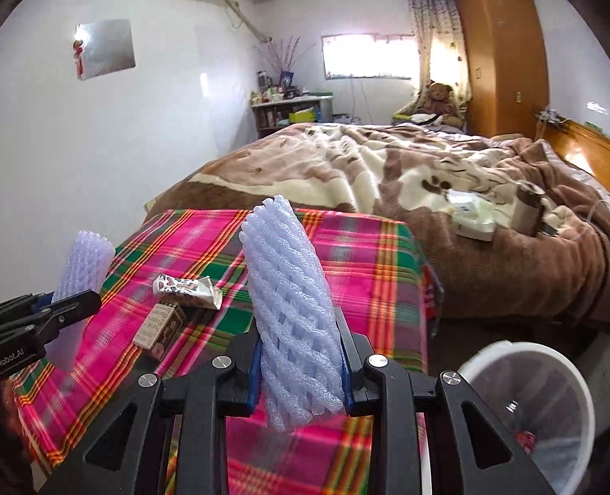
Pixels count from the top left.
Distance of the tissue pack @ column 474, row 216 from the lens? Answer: approx. 44.2 centimeters
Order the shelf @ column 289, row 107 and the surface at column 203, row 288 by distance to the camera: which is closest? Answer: the surface at column 203, row 288
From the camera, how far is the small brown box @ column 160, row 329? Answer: approx. 22.8 centimeters
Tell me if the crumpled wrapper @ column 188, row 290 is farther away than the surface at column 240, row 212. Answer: no
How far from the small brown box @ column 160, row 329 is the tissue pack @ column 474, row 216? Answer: approx. 58.6 centimeters
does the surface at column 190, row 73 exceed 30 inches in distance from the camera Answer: yes
